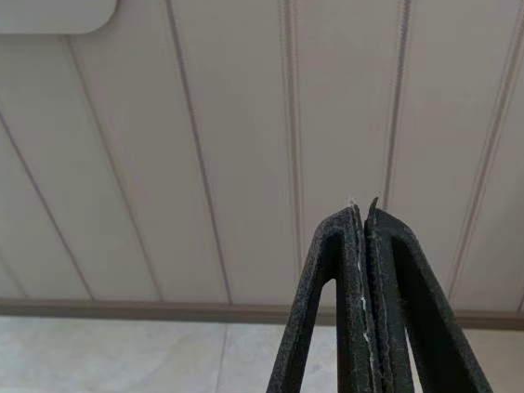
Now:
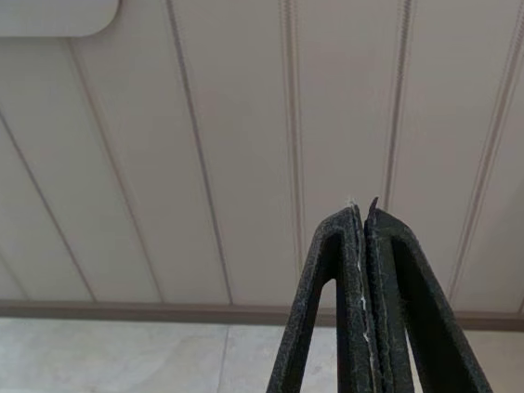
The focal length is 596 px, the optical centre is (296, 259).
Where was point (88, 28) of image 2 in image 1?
[87, 25]
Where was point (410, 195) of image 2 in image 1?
[409, 195]
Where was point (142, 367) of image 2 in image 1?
[141, 366]
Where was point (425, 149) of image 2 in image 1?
[425, 147]
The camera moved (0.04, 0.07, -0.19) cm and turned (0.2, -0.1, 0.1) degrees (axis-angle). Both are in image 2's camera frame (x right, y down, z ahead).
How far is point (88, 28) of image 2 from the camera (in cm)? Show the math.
In image 1: (87, 25)
Lens distortion: small
Without the rotation = (87, 25) rotated by (-0.2, 0.1, -0.1) degrees = (88, 28)
Parallax in x = 88 - 88 = 0 px, too small to triangulate
Estimated depth ≈ 58.9 cm
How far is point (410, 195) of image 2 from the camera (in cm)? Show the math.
In image 1: (409, 195)
Lens distortion: small
Without the rotation = (409, 195) rotated by (-0.2, 0.1, -0.1) degrees = (410, 197)
Parallax in y = 197 - 195 = 2 px, too small to triangulate
Estimated depth ≈ 81.0 cm
